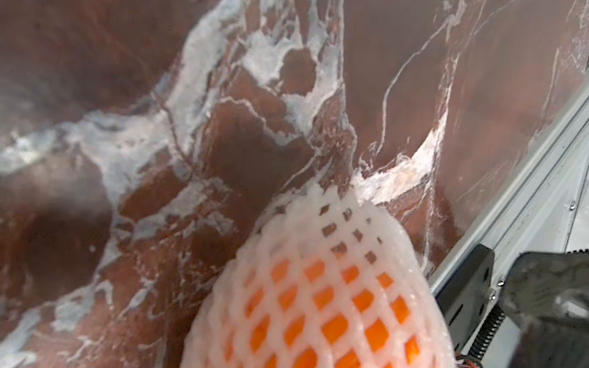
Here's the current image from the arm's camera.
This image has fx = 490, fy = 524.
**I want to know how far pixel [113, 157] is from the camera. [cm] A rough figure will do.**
10 centimeters

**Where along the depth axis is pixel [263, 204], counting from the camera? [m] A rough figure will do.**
0.14 meters

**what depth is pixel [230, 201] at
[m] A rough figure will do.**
0.13 meters

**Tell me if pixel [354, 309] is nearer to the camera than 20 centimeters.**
yes

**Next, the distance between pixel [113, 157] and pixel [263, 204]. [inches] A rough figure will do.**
2 inches

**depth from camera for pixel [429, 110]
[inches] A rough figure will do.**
8 inches

